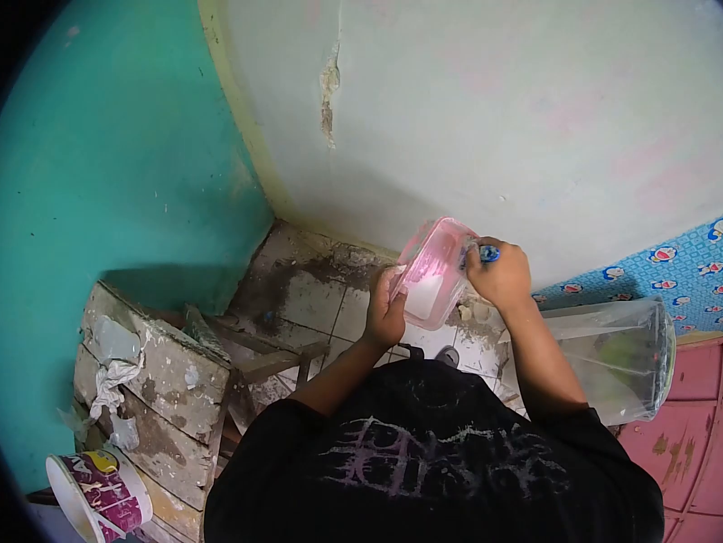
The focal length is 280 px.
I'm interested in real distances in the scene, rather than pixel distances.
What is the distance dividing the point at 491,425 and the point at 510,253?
21.8 cm

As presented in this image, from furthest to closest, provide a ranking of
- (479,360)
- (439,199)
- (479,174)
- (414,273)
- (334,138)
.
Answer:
1. (479,360)
2. (439,199)
3. (334,138)
4. (479,174)
5. (414,273)

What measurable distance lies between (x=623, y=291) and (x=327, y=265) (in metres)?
1.45

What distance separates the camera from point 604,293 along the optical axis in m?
0.87

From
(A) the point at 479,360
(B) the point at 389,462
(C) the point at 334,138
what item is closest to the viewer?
(B) the point at 389,462

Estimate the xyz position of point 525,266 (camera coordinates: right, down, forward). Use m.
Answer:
(0.226, -0.009, 0.338)

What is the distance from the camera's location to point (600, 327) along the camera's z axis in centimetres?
67.3

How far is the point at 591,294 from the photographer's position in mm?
927

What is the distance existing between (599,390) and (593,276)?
1.479 feet

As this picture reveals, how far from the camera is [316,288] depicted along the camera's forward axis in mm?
1402

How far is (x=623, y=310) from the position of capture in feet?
2.04

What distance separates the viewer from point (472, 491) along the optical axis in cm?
15.7

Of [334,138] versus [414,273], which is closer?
[414,273]

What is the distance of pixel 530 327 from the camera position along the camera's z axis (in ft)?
1.02

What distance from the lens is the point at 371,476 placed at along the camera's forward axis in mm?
182

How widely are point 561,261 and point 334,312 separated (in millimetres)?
1058

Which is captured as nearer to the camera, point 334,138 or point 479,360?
point 334,138

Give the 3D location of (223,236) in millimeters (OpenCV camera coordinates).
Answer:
(-562, -144, 1020)

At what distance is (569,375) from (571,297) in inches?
41.00

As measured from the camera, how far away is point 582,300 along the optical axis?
1006mm

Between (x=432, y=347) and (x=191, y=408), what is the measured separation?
1.21 m

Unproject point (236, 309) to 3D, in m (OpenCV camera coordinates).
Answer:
(-0.654, 0.191, 1.339)
